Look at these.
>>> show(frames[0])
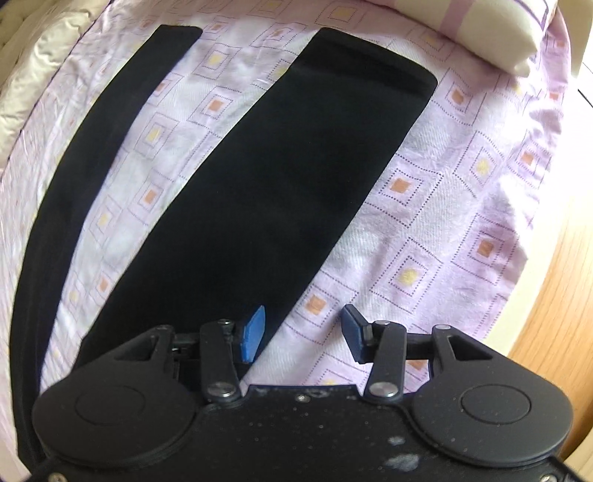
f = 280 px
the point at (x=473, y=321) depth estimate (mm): 155
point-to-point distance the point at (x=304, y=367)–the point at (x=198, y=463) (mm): 140
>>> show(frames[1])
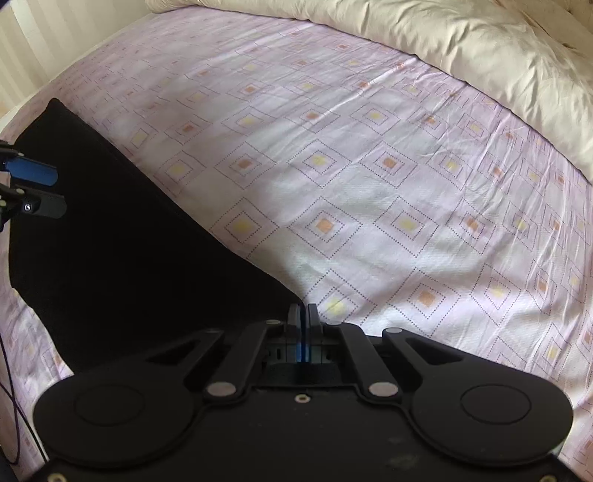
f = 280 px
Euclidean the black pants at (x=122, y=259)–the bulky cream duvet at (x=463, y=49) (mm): 433
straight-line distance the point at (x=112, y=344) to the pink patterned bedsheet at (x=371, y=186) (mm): 238
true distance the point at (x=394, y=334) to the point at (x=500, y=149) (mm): 276
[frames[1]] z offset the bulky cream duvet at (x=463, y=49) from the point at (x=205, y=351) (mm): 153
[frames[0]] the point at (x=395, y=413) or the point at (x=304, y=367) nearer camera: point at (x=395, y=413)
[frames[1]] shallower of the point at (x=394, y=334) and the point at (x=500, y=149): point at (x=394, y=334)
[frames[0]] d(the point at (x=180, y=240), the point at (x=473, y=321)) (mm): 213
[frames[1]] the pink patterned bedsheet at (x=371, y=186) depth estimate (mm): 215
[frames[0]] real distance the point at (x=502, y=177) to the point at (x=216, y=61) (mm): 269
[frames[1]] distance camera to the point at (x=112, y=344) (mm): 165
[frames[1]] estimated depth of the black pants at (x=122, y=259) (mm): 189
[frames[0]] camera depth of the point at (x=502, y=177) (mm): 154
